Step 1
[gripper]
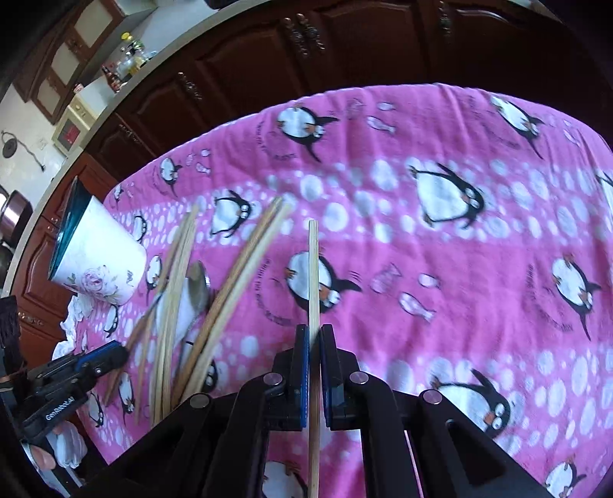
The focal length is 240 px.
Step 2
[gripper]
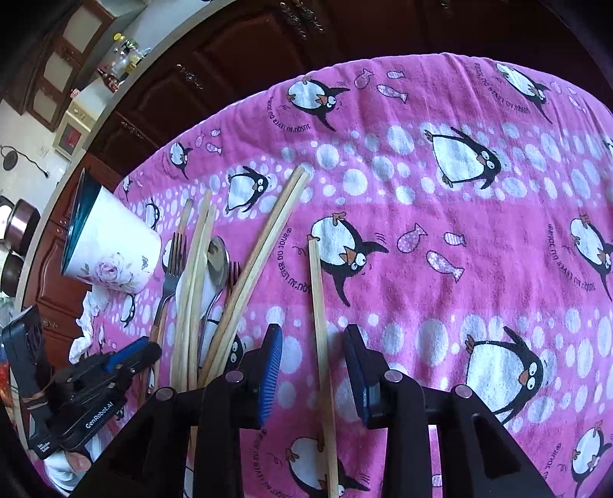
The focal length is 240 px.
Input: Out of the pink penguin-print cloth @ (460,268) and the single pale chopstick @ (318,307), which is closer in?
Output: pink penguin-print cloth
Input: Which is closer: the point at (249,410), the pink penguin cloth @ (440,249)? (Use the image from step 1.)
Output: point at (249,410)
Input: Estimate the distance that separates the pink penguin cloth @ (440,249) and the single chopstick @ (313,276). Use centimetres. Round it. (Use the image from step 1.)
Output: 8
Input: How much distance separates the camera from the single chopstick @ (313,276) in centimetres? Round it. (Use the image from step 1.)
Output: 14
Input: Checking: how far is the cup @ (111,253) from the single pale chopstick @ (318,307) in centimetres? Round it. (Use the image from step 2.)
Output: 23
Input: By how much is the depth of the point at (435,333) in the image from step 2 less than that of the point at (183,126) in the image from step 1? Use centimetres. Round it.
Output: 61
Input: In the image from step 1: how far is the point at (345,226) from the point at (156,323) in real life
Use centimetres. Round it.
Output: 19
